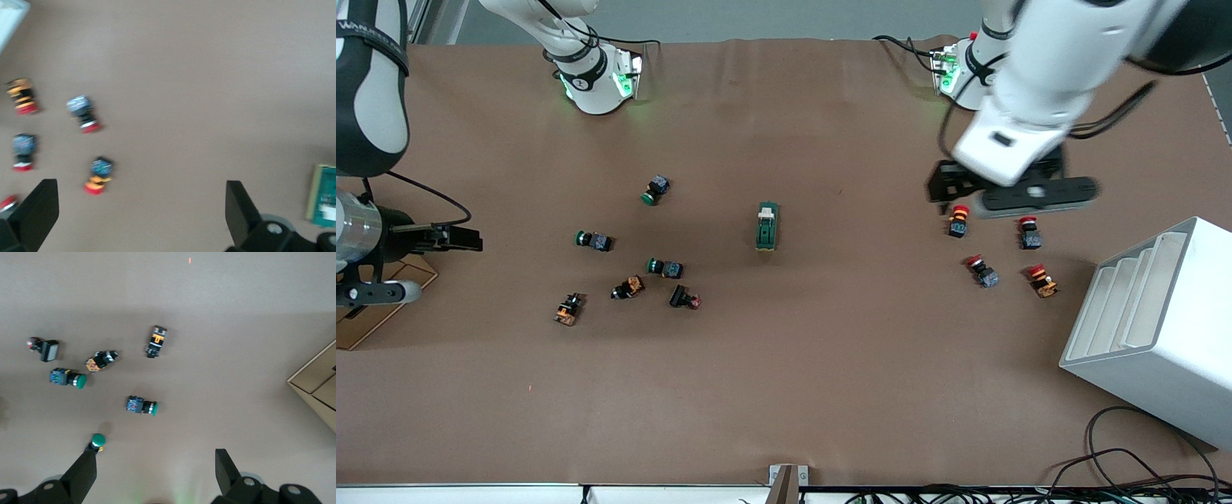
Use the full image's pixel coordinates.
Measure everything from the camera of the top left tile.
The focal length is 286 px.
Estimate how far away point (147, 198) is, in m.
0.626
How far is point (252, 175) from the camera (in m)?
0.606
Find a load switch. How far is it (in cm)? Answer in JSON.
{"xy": [328, 194], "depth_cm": 55.3}
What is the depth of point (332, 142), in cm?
58.9
